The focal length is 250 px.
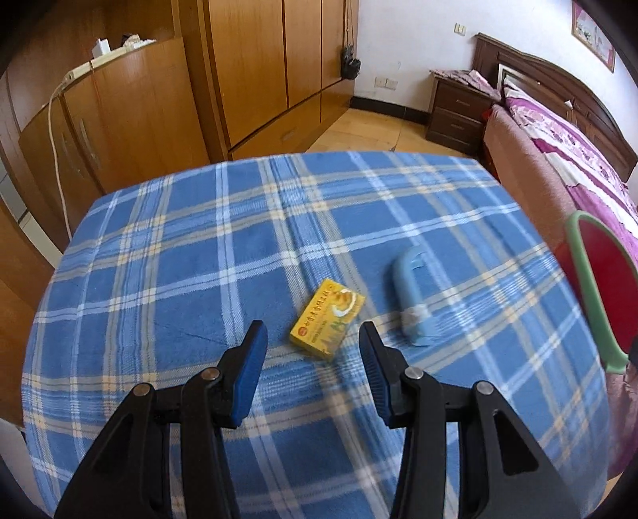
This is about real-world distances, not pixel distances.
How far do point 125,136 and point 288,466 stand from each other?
0.687 m

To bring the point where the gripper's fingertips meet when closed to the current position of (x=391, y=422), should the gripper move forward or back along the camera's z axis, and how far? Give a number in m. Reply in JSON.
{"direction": "back", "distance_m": 0.067}

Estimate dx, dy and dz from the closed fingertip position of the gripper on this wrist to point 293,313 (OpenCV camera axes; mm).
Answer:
(-14, -4, 21)

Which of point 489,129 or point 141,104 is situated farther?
point 489,129

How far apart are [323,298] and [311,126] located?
1302mm

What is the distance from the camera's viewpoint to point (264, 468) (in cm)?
9.5

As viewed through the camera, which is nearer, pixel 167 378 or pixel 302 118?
pixel 167 378

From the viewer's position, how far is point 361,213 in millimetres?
207

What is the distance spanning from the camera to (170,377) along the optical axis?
12.2 cm

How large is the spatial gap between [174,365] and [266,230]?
12.2cm

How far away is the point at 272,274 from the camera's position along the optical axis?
16.9 centimetres

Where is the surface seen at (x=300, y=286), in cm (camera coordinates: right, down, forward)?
(-1.0, 1.5, 16.3)

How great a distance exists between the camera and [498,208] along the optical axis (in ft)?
0.732

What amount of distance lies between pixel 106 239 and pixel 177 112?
20.29 inches

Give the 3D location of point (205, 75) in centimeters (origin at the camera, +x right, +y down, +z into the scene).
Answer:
(-29.3, -50.2, 46.0)

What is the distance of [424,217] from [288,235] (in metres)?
0.124

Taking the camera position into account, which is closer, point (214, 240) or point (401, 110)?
point (214, 240)

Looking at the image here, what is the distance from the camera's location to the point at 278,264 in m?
0.174

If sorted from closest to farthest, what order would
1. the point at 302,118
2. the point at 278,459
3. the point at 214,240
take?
the point at 278,459, the point at 214,240, the point at 302,118

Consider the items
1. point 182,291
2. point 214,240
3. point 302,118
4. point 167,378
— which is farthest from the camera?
point 302,118

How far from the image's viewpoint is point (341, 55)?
3.755ft

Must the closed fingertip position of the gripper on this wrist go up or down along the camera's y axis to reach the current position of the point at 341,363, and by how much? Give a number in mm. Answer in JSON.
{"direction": "down", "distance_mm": 22}

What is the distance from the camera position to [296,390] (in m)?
0.124

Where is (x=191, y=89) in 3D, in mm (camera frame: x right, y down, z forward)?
(-349, -492, 495)

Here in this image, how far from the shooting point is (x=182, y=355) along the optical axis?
131 mm

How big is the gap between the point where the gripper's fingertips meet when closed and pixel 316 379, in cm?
3.0
